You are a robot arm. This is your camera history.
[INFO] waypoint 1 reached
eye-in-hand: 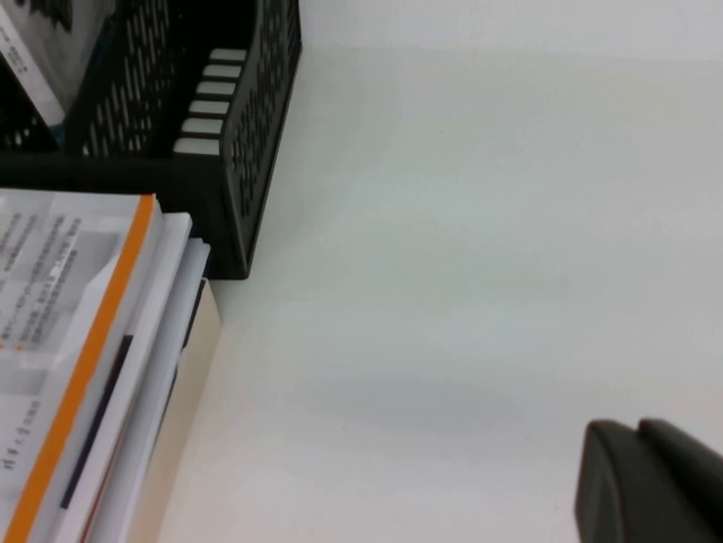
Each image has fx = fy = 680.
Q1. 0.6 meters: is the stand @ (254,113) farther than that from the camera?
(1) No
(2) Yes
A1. 1

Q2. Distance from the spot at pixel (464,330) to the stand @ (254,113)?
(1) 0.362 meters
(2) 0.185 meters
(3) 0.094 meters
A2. 2

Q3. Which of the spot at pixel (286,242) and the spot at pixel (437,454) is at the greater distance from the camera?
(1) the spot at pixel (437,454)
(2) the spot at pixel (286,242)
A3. 2

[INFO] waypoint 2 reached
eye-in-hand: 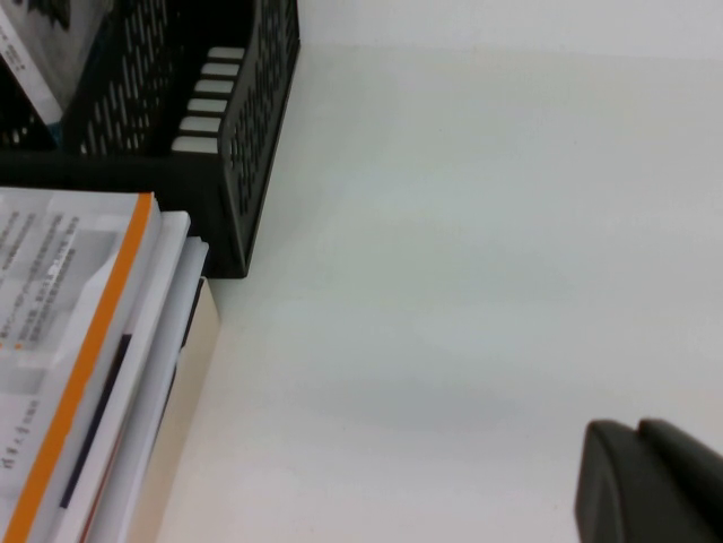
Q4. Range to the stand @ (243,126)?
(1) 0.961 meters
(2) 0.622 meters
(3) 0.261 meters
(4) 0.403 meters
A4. 4

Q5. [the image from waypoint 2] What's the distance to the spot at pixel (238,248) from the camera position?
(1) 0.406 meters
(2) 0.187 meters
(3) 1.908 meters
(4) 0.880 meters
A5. 1

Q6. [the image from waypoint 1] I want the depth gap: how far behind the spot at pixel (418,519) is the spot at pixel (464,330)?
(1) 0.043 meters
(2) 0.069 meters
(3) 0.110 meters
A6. 2

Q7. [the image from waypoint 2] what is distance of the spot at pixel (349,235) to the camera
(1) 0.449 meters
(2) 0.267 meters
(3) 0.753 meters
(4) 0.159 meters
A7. 1

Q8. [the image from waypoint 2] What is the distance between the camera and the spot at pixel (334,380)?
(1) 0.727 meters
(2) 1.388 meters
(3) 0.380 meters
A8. 3

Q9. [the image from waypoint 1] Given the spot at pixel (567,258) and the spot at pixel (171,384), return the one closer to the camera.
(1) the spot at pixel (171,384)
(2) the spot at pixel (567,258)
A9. 1

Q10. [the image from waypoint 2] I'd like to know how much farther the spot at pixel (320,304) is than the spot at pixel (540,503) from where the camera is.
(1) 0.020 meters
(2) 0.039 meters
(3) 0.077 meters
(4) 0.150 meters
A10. 3

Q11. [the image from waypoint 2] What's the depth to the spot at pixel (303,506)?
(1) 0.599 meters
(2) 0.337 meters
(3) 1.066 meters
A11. 2

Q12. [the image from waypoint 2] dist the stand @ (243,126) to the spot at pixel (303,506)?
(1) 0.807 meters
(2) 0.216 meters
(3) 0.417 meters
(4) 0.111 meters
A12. 2

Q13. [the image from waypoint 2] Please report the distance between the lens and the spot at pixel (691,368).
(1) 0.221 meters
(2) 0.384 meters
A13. 2

